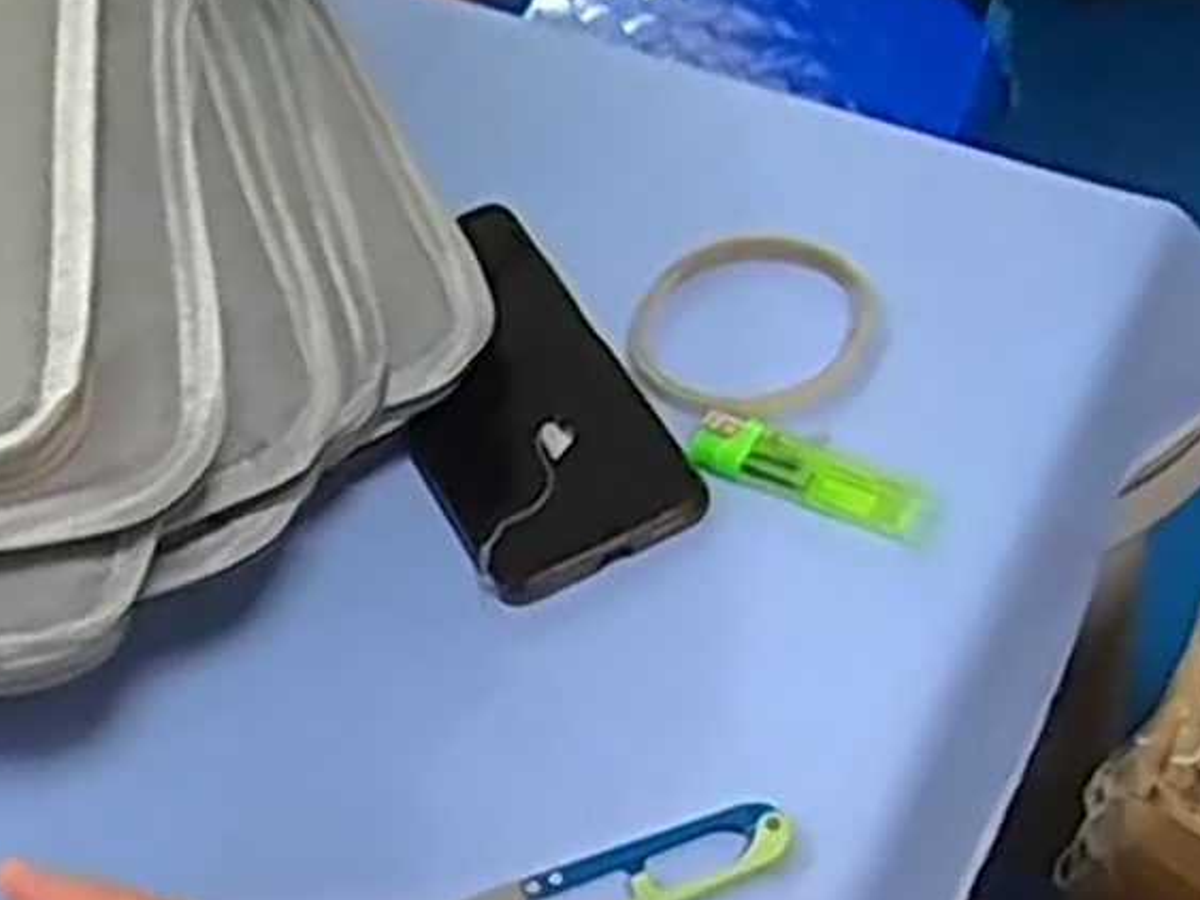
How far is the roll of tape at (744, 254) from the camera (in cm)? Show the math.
Endpoints: (627, 329), (879, 329)
Actual size ≈ 9.2 cm
Apparent size = 879 - 627 = 252 px
Focal length ≈ 1620 px
Distance from the camera = focal length · actual size / apparent size = 1620 · 9.2 / 252 = 59.1 cm
